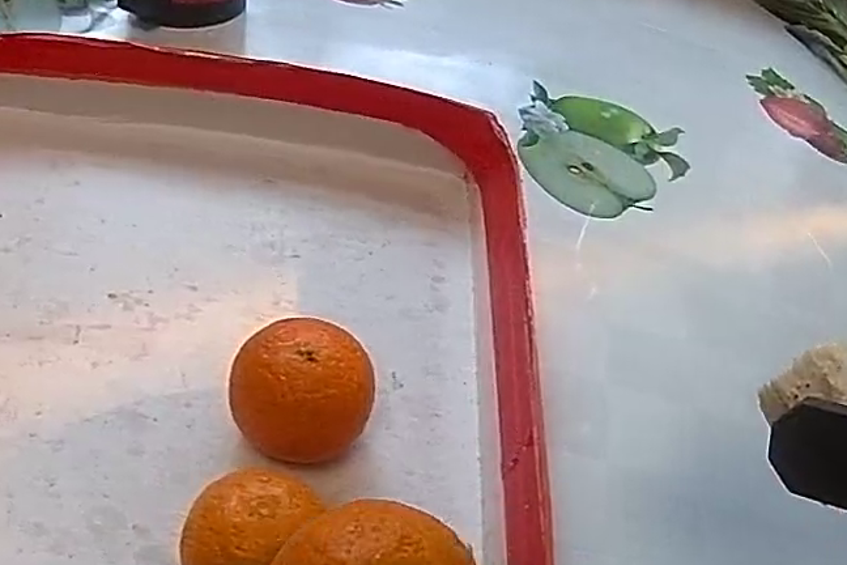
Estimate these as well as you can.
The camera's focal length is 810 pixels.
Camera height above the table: 0.18 m
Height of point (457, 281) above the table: 0.00 m
